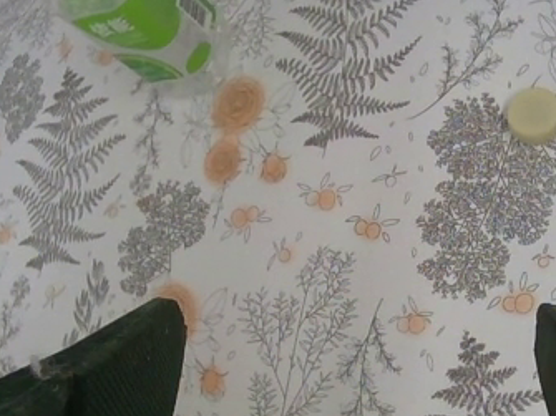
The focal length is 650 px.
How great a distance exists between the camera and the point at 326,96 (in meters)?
0.420

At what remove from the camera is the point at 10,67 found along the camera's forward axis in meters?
0.559

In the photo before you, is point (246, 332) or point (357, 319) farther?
point (246, 332)

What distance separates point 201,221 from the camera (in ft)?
1.437

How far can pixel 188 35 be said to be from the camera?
0.415 metres

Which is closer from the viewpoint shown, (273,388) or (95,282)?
(273,388)

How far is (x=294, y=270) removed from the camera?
39.8cm

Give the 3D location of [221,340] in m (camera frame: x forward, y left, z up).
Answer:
(0.409, 0.034, -0.083)

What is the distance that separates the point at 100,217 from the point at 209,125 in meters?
0.104

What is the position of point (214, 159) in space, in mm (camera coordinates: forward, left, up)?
(446, 41, 32)

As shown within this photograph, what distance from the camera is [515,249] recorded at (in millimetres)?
343

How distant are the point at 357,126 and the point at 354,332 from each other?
12.7 centimetres

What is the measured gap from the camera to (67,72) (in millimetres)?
529

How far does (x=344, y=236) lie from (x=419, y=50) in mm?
124

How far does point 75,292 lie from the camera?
1.541 ft

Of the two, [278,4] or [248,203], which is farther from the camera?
[278,4]

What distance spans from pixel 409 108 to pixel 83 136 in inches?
9.84

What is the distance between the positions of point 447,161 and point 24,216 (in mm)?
321

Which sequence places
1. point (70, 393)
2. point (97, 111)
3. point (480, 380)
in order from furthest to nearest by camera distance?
point (97, 111), point (480, 380), point (70, 393)

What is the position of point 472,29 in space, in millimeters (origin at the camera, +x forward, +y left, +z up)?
(387, -118, 109)

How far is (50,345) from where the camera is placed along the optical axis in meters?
0.468

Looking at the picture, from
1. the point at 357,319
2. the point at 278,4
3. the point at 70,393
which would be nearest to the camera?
the point at 70,393

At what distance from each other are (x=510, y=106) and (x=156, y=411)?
28.6 cm
